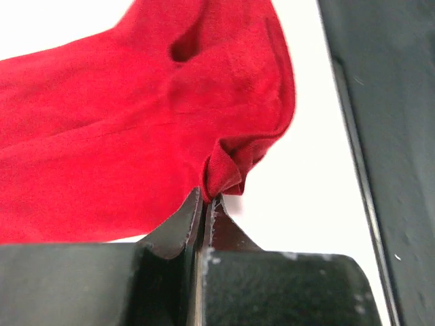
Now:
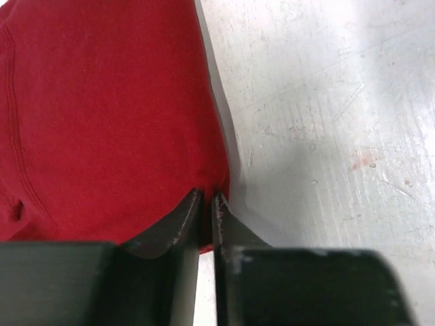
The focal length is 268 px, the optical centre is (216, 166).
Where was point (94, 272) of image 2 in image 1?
on the gripper
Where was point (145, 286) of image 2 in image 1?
on the gripper
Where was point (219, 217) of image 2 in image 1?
on the gripper
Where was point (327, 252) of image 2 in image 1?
on the gripper
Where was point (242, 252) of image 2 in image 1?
on the gripper
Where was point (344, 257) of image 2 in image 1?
on the gripper
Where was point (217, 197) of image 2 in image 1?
on the gripper
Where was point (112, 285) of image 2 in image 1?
on the gripper
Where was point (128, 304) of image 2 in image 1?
on the gripper
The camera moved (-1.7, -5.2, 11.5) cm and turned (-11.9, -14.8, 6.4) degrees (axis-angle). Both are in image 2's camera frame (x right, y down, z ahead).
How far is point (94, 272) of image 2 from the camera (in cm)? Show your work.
In image 1: it moves with the camera, so can't triangulate
Depth: about 3.1 cm
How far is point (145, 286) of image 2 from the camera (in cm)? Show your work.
In image 1: it moves with the camera, so can't triangulate
Depth: about 4.4 cm
